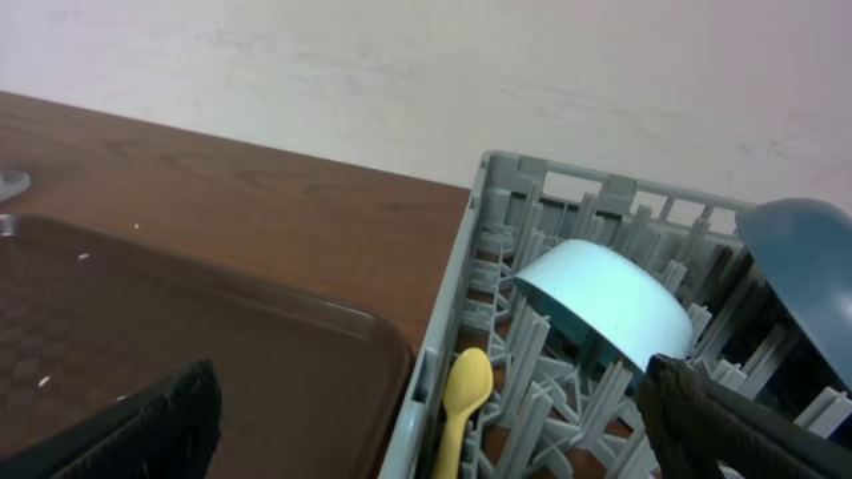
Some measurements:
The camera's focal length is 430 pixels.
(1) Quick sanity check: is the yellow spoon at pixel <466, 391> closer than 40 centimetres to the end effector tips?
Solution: yes
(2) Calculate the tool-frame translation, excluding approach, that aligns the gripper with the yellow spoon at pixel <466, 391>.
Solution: right: 2.8 centimetres, then down: 13.3 centimetres
